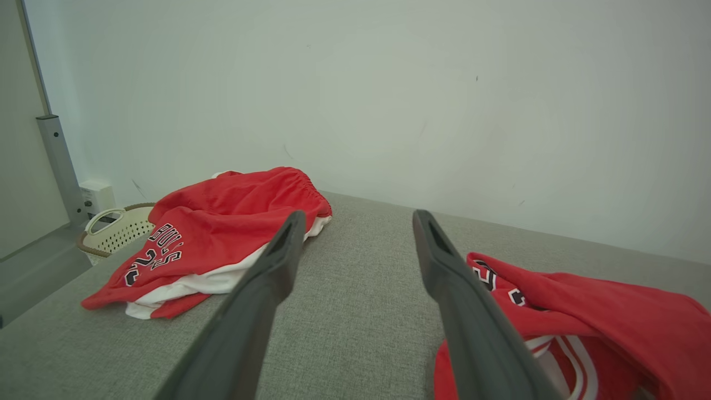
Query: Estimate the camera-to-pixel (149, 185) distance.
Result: about 71.3 centimetres
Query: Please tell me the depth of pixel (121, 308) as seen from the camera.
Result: about 22.6 centimetres
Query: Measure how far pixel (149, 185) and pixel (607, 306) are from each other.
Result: about 89.6 centimetres
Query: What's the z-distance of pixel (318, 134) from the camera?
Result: about 60.6 centimetres
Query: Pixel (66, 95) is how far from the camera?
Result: about 65.6 centimetres
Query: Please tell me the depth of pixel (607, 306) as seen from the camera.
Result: about 17.5 centimetres
